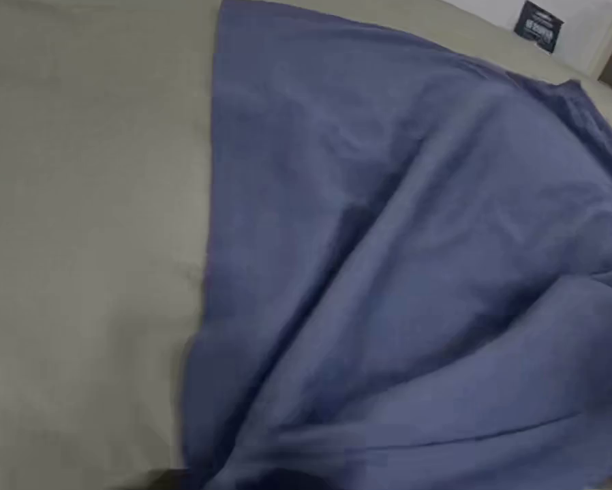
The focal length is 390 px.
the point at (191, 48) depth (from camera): 0.288 metres
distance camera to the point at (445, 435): 0.153 metres
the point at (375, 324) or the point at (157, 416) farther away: The point at (375, 324)
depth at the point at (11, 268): 0.132 metres
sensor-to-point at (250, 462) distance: 0.117 metres
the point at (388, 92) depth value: 0.298 metres
